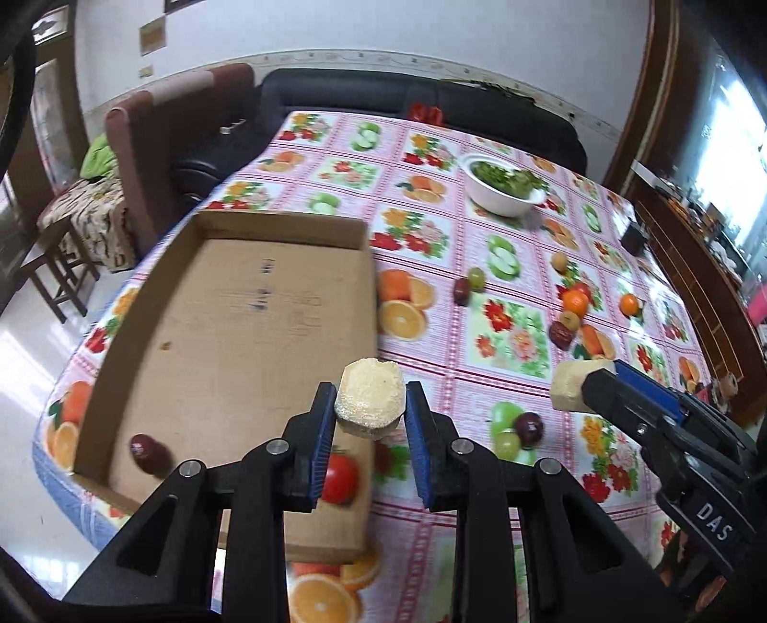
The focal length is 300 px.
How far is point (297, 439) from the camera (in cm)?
8.7
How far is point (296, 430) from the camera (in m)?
0.091
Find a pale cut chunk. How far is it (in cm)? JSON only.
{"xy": [369, 400], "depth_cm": 11.1}
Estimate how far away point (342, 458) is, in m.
0.162
